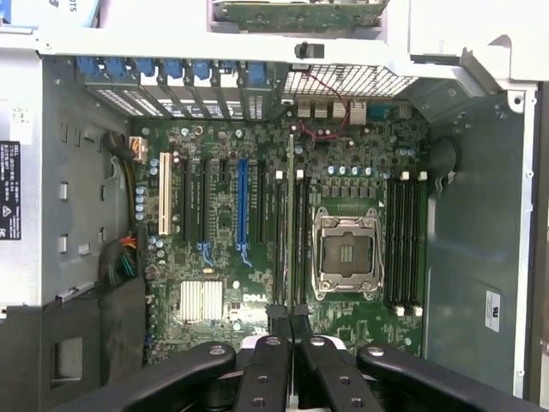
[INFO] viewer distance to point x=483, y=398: 7.7 centimeters
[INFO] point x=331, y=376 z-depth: 8.5 centimeters
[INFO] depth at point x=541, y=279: 23.0 centimeters
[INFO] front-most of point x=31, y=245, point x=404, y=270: point x=31, y=245
